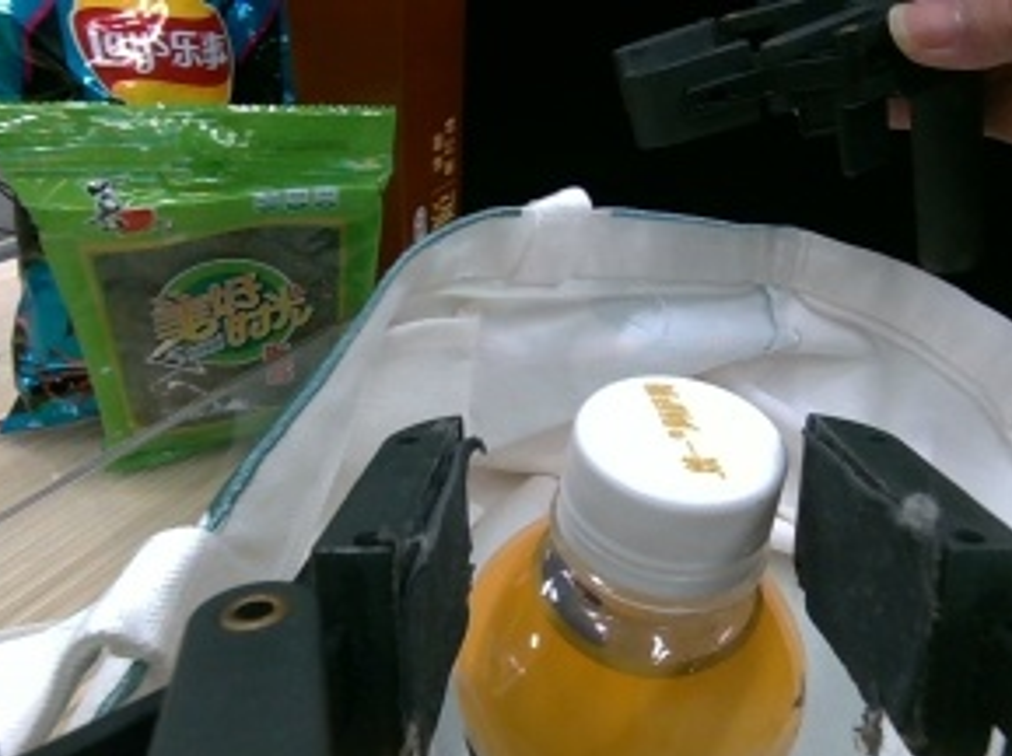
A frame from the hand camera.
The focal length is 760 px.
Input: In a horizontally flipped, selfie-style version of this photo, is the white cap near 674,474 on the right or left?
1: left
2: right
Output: 1
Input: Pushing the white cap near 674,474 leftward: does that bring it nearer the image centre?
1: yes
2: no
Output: 1
